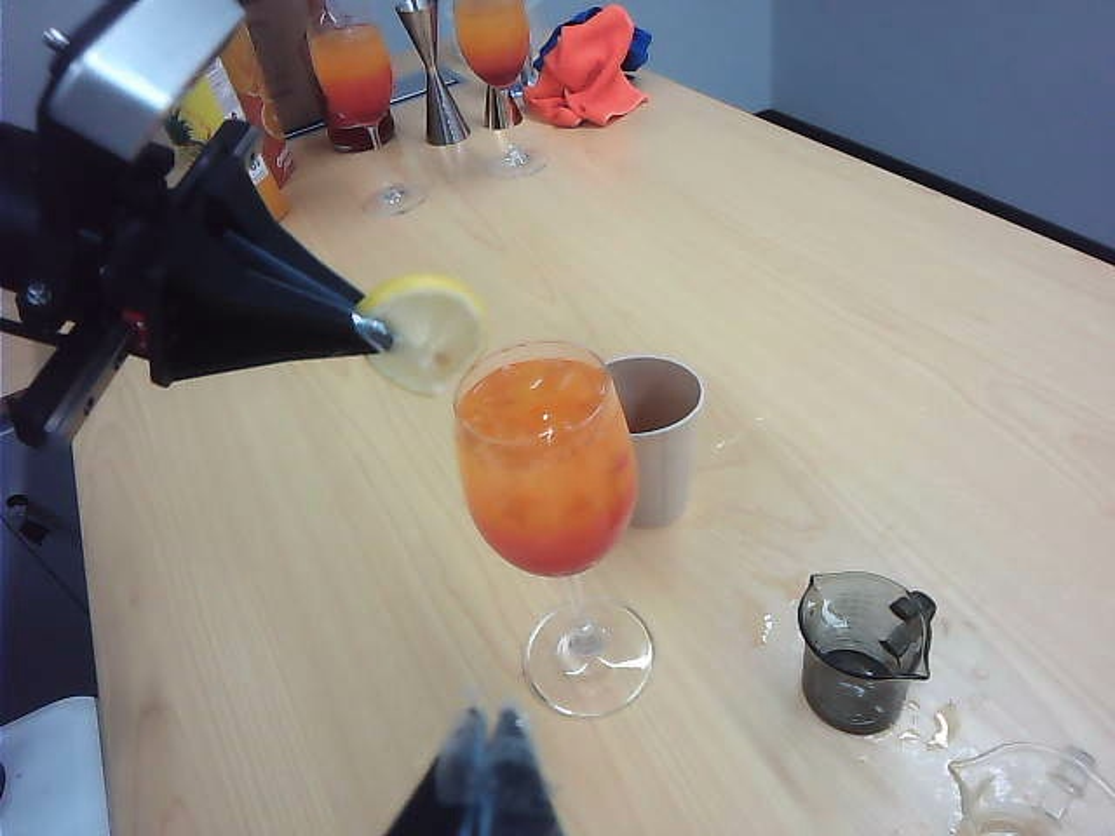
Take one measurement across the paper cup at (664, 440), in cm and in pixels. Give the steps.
Actual span ≈ 10.4 cm
Edges: (651, 356), (677, 515)
Span in the image = √((677 - 651)² + (515 - 356)²) = 161 px
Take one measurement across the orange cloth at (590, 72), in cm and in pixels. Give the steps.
Actual span ≈ 13.6 cm
Edges: (529, 102), (624, 57)
Span in the image = √((624 - 529)² + (102 - 57)²) = 105 px
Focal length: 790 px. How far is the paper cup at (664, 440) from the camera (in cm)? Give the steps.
Distance = focal length × actual span / span in the image = 790 × 10.4 / 161 = 51.0 cm
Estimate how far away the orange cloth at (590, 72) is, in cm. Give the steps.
Distance = focal length × actual span / span in the image = 790 × 13.6 / 105 = 102.3 cm
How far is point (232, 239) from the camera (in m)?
0.292
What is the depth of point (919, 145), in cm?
209.9
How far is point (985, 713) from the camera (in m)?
0.398
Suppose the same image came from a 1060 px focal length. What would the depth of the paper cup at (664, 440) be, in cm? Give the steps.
Distance = focal length × actual span / span in the image = 1060 × 10.4 / 161 = 68.5 cm
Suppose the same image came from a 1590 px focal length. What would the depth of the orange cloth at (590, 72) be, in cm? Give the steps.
Distance = focal length × actual span / span in the image = 1590 × 13.6 / 105 = 205.9 cm
